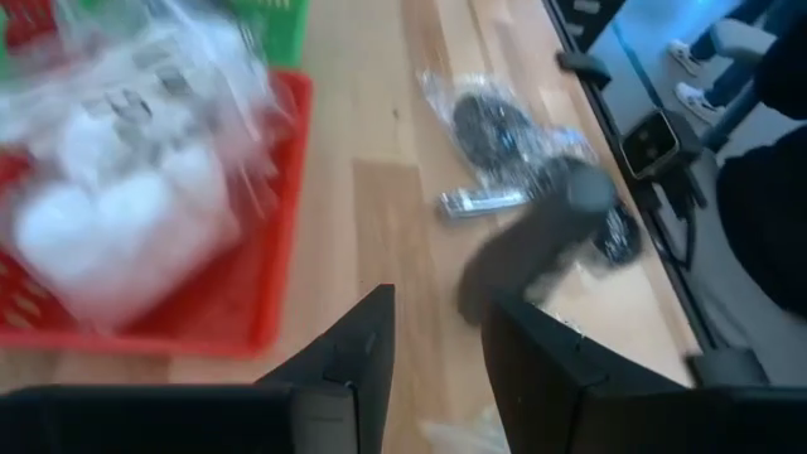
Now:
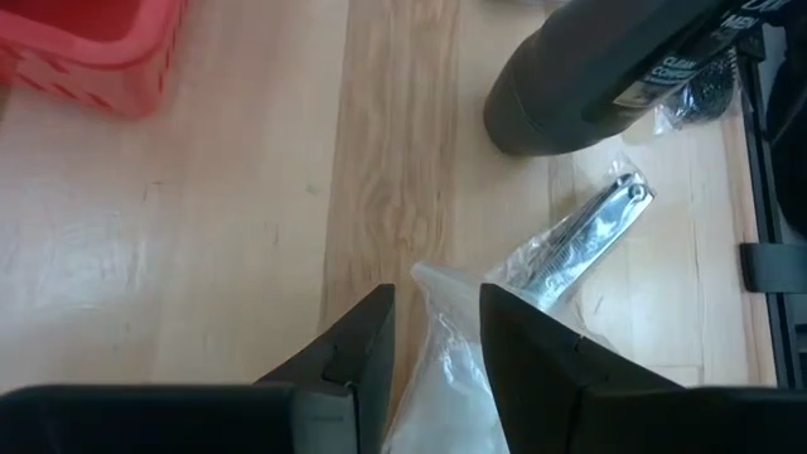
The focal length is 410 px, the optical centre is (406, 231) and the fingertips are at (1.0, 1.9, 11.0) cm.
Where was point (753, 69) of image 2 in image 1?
[655, 215]
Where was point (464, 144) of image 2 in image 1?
[446, 327]
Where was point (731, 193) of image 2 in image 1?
[666, 318]
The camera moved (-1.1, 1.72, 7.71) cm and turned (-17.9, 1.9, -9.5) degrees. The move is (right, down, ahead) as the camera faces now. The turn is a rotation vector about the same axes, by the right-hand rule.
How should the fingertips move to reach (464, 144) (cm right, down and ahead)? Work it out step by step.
In image 1: (446, 327)
Lens distortion: small
With the camera's turn undone = (446, 327) rotated by (17.9, -1.9, 9.5) degrees = (426, 202)
Shift in y = 202 - 144 = 58 px
Pixels from centre = 202 - 231 = -29 px
Depth = (focal length × move down - pixels from centre × move ahead) / shift = (410 × 1.72 - (-29) × 7.71) / 58 = (705.2 - (-223.59)) / 58 = 928.79 / 58 = 16.0 cm
Right of the camera = (x - centre x) × depth / focal length = (464 - 406) × 16.0 / 410 = 2.3 cm
Down from the camera = (y - centre y) × depth / focal length = (144 - 231) × 16.0 / 410 = -3.4 cm
Offset = (right, down, depth) - fingertips = (2.3, -3.4, 16.0) - (1.0, 1.9, 11.0) = (1.3, -5.3, 5.0) cm
Between the fingers? no
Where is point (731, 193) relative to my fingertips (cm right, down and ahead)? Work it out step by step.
In image 1: (666, 318)
Lens distortion: small
With the camera's turn undone = (666, 318) rotated by (17.9, -1.9, 9.5) degrees = (633, 227)
Shift in x = 633 - 731 = -98 px
Pixels from centre = 633 - 406 = 227 px
Depth = (focal length × move right - pixels from centre × move ahead) / shift = (410 × (-1.1) - 227 × 7.71) / (-98) = (-451 - 1750.17) / (-98) = -2201.17 / (-98) = 22.5 cm
Right of the camera ≈ 18.2 cm
Down from the camera ≈ -2.1 cm
Offset = (right, down, depth) - fingertips = (18.2, -2.1, 22.5) - (1.0, 1.9, 11.0) = (17.2, -4.0, 11.5) cm
Between the fingers? no
